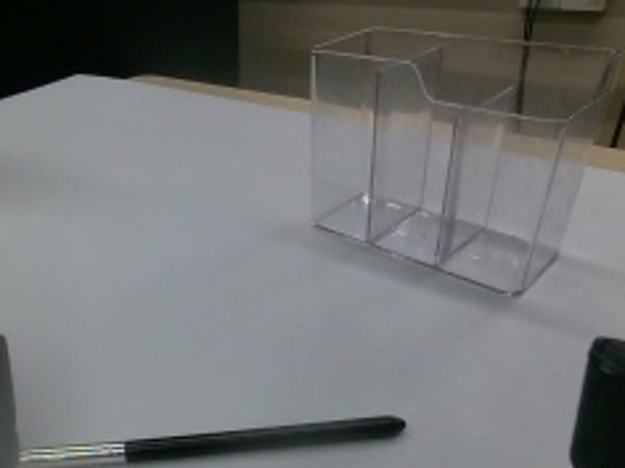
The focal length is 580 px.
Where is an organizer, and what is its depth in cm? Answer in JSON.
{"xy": [456, 115], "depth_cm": 25.0}
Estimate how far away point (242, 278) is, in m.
0.306
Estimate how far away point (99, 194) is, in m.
0.407
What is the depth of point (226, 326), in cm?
27.3
